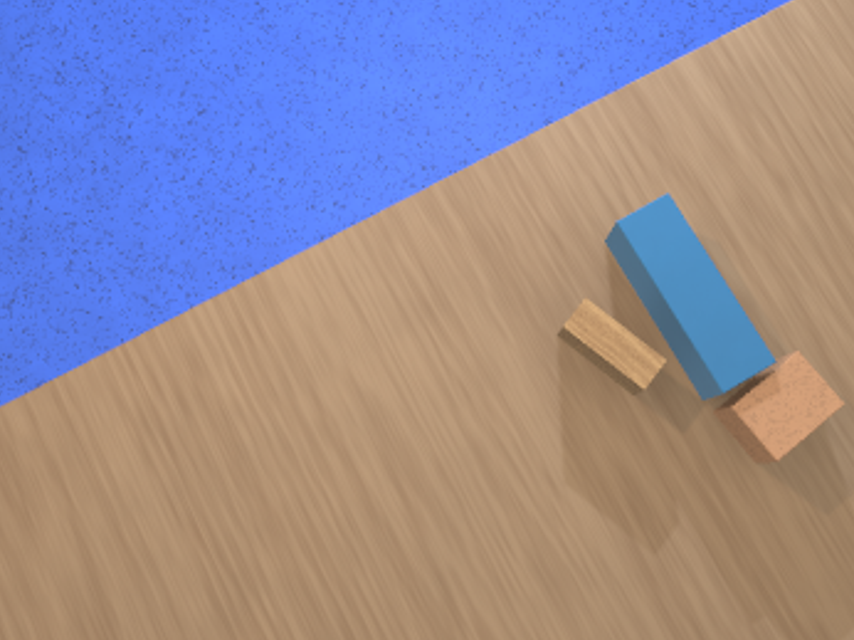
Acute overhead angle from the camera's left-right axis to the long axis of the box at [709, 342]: 61°
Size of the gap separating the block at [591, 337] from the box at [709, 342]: 2.0 cm
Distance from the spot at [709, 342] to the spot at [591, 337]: 9.1 cm
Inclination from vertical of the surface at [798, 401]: 90°
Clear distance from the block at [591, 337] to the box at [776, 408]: 5.9 cm
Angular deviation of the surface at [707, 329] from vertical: 90°
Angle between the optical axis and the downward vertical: 9°
